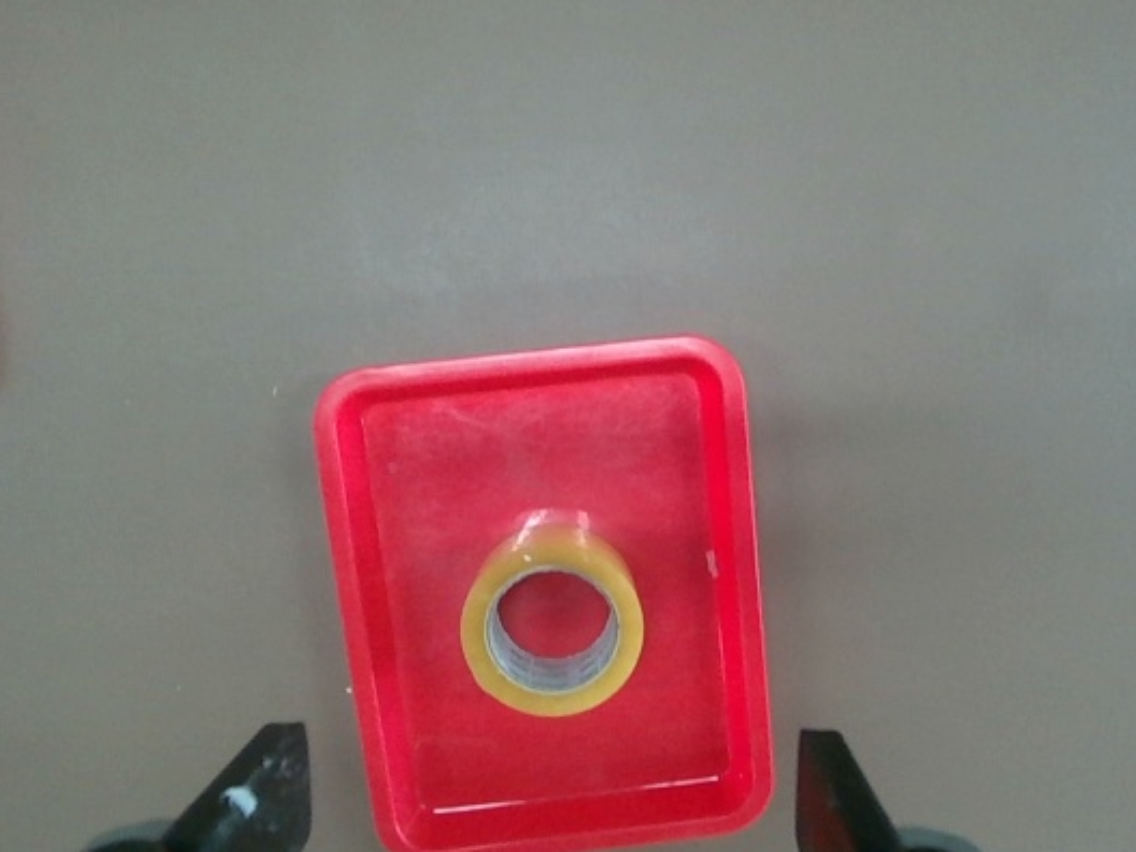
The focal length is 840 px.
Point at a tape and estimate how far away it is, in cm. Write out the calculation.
Pixel: (541, 685)
Edge pixels: (551, 526), (551, 715)
Apparent size = 715 - 526 = 189 px
Actual size ~ 11.8 cm
Depth = focal length * actual size / apparent size = 840 * 11.8 / 189 = 52.4 cm
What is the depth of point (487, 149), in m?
0.52
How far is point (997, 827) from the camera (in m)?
0.60
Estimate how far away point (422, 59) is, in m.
0.51
